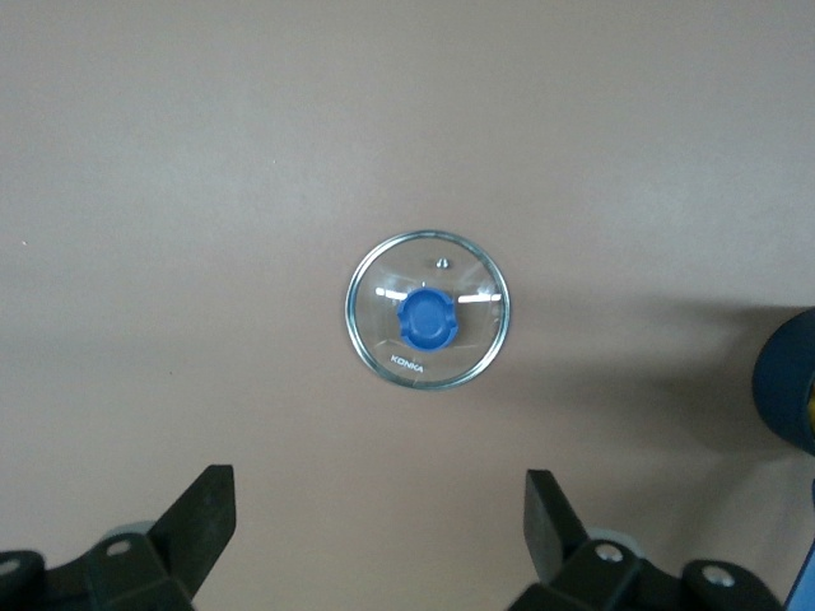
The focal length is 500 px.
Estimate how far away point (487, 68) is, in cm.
49.7
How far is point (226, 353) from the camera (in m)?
0.542
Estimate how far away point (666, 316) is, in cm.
52.7
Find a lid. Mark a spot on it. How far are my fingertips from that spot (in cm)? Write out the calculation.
Where the fingertips would meet: at (380, 497), depth ≈ 16.4 cm
Lid: at (427, 309), depth ≈ 46.9 cm
Forward = object depth - fingertip depth = 46.9 - 16.4 = 30.5 cm
Right of the fingertips ≈ 2.5 cm
Down from the fingertips ≈ -6.3 cm
Straight-line distance = sqrt(forward^2 + right^2 + down^2) = sqrt(30.5^2 + 2.5^2 + (-6.3)^2) = 31.2 cm
